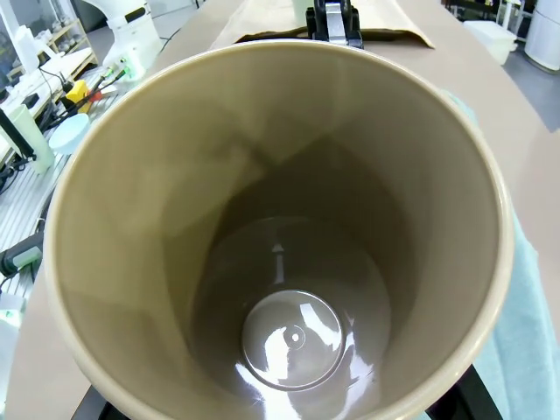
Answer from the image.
Which has the larger distance to the camera, the point at (547,116) or the point at (300,272)?
The point at (547,116) is more distant.
Quick one: the point at (350,118) or the point at (296,305), which is farther out from the camera?
It would be the point at (296,305).
Is the point at (444,194) more than 4 centimeters from where the picture was taken?
Yes.
Tell which is farther away: the point at (401,59) or the point at (525,288).
I'd go with the point at (401,59).
Now find how far the point at (547,116) is from the point at (525,288).
Looks like 223.3 centimeters.
